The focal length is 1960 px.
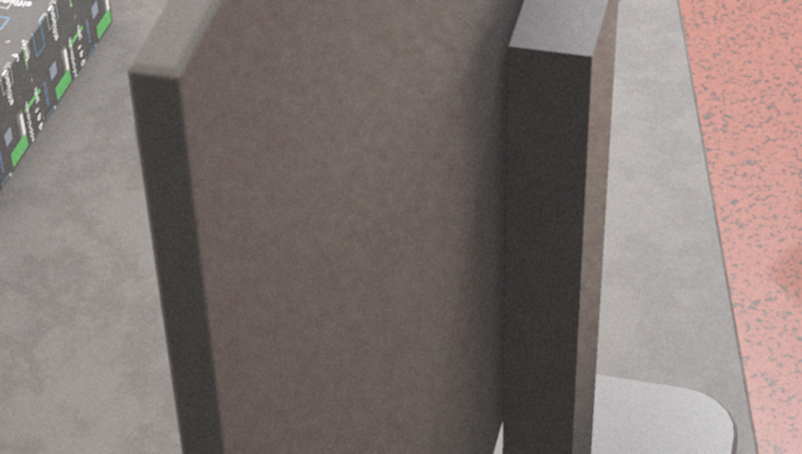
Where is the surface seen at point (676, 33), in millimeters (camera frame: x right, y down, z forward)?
(149, -105, 1061)

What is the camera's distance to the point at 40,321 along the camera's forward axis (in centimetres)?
90.3

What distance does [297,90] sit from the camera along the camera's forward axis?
0.355 metres

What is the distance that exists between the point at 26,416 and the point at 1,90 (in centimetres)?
18.1

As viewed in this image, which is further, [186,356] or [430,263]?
[430,263]

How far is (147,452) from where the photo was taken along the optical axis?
0.840m

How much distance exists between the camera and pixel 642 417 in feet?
2.740

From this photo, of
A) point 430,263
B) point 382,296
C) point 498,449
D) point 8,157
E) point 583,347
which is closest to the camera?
point 382,296

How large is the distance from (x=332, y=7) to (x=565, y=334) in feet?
0.984

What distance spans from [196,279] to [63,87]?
0.733m

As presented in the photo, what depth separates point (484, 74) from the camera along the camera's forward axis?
0.555 meters

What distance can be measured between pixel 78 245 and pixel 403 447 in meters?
0.460

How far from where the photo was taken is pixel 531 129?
600mm

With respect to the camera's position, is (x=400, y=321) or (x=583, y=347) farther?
(x=583, y=347)

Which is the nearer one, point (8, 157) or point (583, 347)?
point (583, 347)

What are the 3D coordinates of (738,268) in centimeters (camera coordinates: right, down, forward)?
(35.1, 4.3, 204.1)

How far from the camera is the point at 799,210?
6.914 feet

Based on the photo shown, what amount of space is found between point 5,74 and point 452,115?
1.608 ft

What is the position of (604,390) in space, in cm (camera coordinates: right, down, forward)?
(8.8, 7.1, 84.8)

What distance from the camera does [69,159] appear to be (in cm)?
99.2

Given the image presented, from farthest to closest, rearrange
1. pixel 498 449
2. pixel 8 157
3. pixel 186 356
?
pixel 8 157 → pixel 498 449 → pixel 186 356

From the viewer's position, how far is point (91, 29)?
1053 millimetres

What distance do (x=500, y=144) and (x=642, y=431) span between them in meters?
0.262
